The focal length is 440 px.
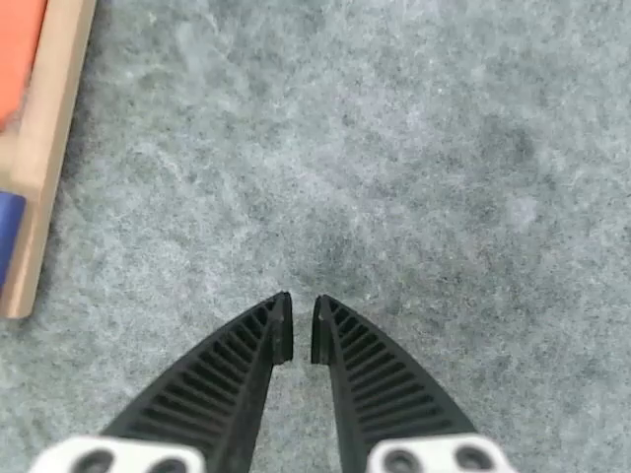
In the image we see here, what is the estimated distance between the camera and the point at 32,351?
14.1 cm

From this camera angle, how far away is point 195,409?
3.35 inches

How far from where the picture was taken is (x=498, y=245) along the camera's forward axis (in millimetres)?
162

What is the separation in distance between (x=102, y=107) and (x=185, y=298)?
0.07 metres

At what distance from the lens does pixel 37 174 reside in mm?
135

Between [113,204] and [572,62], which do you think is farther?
[572,62]

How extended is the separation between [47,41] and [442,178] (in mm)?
135

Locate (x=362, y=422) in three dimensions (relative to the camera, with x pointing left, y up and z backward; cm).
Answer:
(-0.7, -3.6, -8.6)

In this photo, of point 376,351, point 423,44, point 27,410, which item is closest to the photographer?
point 376,351

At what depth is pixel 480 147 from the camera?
0.16 meters

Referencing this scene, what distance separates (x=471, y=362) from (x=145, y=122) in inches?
5.50

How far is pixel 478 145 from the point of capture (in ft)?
0.53

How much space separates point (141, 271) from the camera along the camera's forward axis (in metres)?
0.15

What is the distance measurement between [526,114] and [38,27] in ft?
0.55

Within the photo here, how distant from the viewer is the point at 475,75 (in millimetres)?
163

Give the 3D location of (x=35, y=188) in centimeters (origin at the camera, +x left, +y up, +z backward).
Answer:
(8.8, 1.5, -13.5)

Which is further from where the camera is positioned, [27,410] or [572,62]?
[572,62]

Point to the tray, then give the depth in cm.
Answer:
[43,168], 13.6 cm
